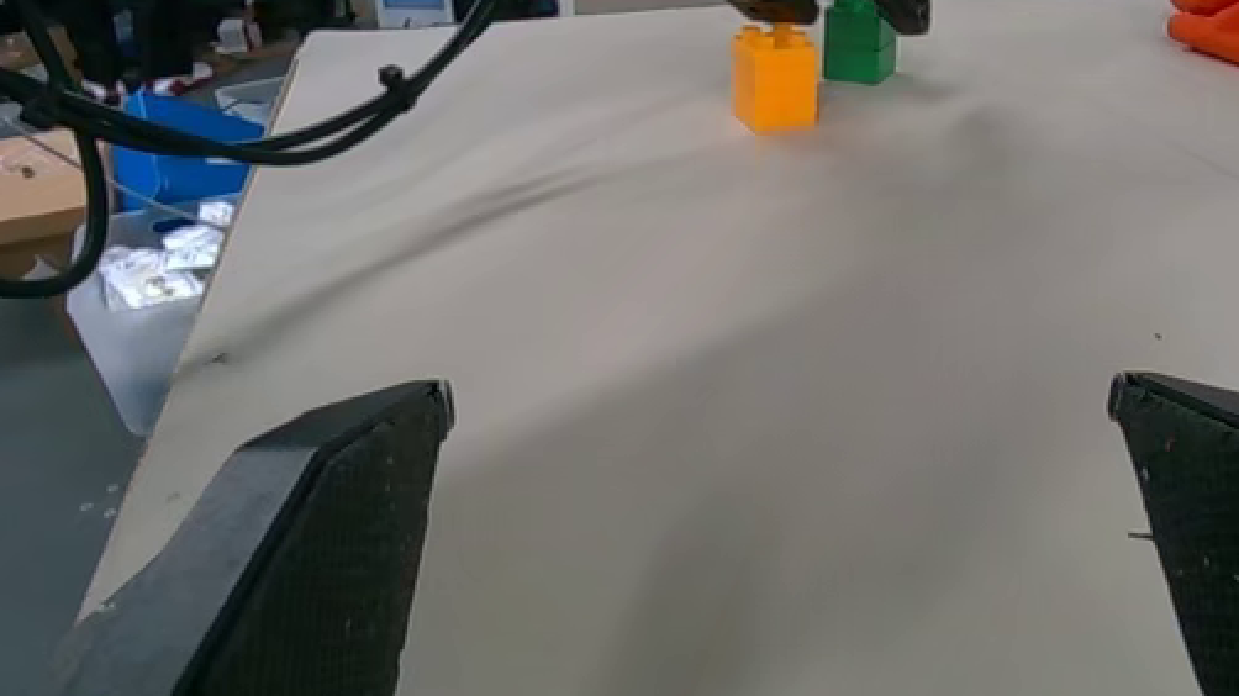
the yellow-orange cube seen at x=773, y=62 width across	3.9 cm.
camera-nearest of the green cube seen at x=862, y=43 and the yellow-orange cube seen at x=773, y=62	The yellow-orange cube.
